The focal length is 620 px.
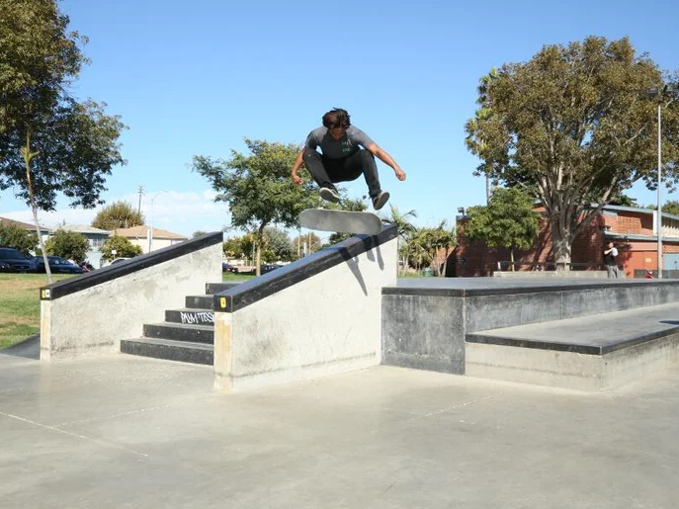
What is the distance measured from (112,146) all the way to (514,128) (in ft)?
66.4

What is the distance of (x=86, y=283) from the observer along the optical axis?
792 centimetres

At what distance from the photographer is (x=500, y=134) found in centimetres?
3214

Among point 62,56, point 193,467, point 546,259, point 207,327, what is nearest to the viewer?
point 193,467

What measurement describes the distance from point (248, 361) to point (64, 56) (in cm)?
1682

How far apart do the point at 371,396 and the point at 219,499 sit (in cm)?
273

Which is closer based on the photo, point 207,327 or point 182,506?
point 182,506

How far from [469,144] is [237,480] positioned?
1485 inches

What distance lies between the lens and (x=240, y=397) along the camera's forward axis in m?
5.60

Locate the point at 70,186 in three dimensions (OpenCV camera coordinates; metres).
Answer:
(-9.41, -2.39, 21.30)

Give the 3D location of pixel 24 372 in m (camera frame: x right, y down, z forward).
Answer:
(-3.53, 1.32, 6.80)

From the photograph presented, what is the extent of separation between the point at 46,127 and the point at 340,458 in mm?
19144

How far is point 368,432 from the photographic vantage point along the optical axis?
4499 millimetres

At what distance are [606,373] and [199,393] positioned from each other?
12.9 ft

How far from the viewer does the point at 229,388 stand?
5808 millimetres

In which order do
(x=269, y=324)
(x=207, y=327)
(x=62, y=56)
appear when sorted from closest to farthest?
(x=269, y=324) → (x=207, y=327) → (x=62, y=56)

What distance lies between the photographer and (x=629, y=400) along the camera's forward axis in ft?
18.6

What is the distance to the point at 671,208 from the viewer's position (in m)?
77.9

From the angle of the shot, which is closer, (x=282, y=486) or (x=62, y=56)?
(x=282, y=486)

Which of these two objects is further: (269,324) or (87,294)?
(87,294)

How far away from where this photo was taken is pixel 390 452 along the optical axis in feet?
13.2

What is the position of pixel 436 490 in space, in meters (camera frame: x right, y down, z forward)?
(0.52, 1.28, 3.34)

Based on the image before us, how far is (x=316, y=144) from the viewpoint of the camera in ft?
23.7
